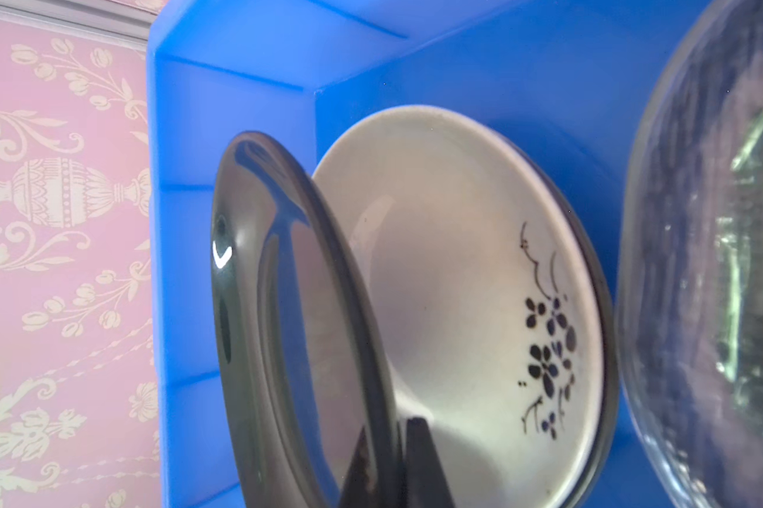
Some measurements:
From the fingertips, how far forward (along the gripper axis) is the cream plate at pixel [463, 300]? 6.4 centimeters.
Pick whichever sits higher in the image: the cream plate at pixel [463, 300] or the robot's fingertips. The cream plate at pixel [463, 300].
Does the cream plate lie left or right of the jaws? Right.
